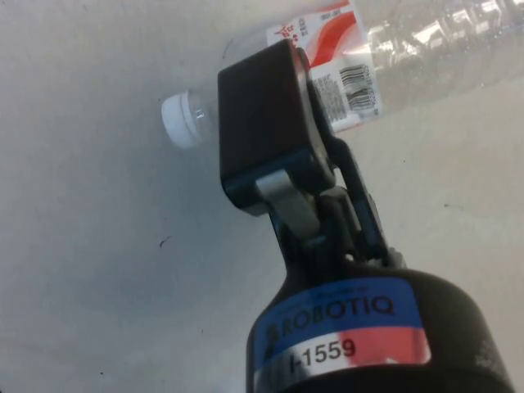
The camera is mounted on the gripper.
If the gripper drifted off the white cap @ column 184, row 134 and ended up over the bottle @ column 386, row 57, which way did it drift, right or left?
=> Right.
If you nudge a selection box from the white cap @ column 184, row 134 to the bottle @ column 386, row 57 on this image using arrow keys, do you press right or left?
=> Right.
With a gradient filter shading the upper part of the frame, which of the white cap @ column 184, row 134 or the bottle @ column 386, row 57 receives heavier shading?
=> The bottle.
